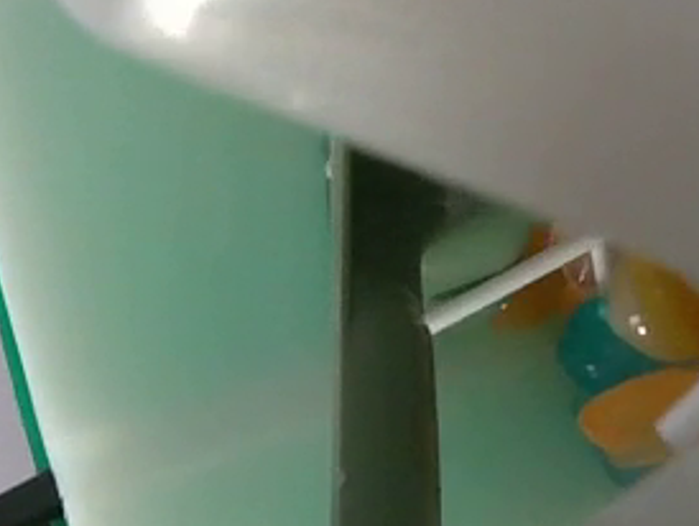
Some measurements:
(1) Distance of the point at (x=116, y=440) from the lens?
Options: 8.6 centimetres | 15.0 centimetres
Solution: 15.0 centimetres
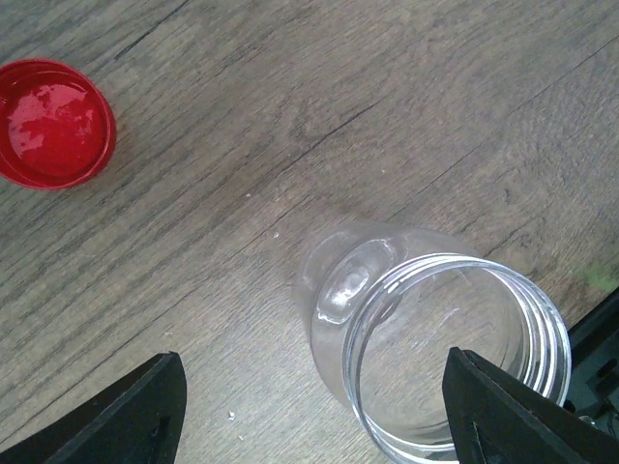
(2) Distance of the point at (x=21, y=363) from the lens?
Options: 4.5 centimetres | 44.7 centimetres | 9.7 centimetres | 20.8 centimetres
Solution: 20.8 centimetres
